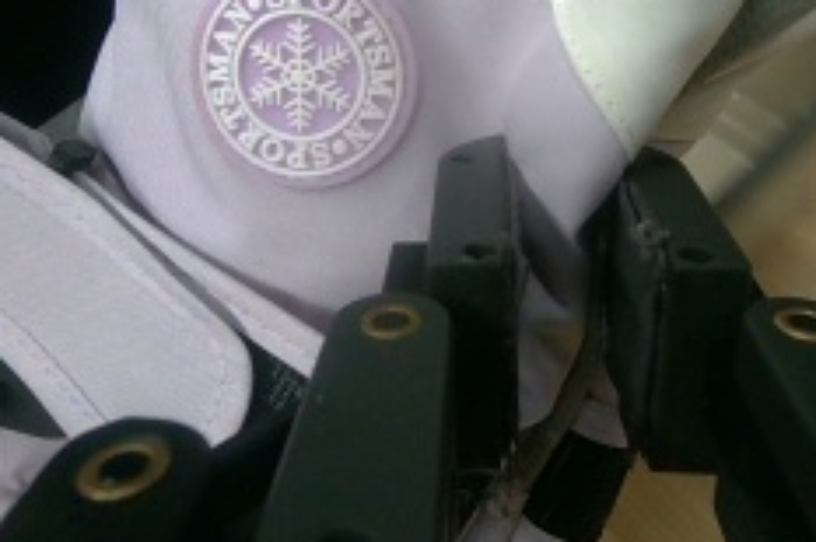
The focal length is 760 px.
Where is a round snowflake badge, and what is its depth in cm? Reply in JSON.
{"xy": [302, 54], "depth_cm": 9.4}
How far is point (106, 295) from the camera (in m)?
0.113
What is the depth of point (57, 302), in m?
0.115
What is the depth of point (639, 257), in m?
0.084
